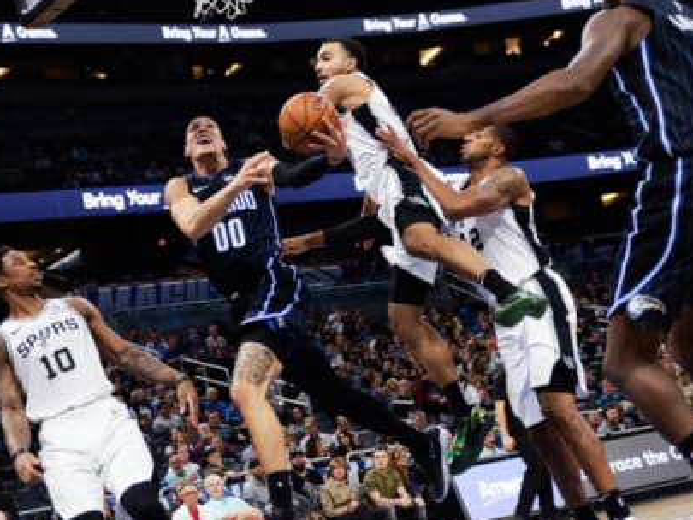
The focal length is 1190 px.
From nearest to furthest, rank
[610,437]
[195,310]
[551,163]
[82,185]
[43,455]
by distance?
[43,455] < [610,437] < [195,310] < [82,185] < [551,163]

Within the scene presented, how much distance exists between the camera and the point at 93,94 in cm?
3293

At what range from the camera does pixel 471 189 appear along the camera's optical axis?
6672 mm

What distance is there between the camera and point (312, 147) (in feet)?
20.0

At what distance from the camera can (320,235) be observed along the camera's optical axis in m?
7.27

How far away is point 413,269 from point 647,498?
8626mm

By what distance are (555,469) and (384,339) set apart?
15.9 meters

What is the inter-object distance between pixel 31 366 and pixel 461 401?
7.99 ft

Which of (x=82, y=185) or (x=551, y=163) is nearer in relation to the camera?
(x=82, y=185)

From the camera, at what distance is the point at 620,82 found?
4.72m

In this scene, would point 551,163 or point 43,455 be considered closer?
point 43,455

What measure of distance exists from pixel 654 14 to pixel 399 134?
1.73 meters

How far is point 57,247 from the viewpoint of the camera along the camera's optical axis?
3205 centimetres

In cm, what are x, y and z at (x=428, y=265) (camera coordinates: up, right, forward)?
(-3, 46, 668)

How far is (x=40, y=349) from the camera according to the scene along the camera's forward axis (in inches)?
259

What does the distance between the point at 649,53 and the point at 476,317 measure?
21084 millimetres

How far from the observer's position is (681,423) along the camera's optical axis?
4.61 meters

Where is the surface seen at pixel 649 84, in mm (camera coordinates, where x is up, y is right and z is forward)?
(674, 1162, 4621)

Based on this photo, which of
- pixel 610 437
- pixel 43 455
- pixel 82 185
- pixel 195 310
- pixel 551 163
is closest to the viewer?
pixel 43 455

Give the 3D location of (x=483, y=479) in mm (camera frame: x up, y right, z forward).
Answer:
(-2514, 1561, 13661)

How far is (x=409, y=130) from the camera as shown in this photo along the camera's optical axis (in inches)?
189

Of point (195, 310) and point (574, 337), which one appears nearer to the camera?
point (574, 337)

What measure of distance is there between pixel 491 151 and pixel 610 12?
2.52 meters
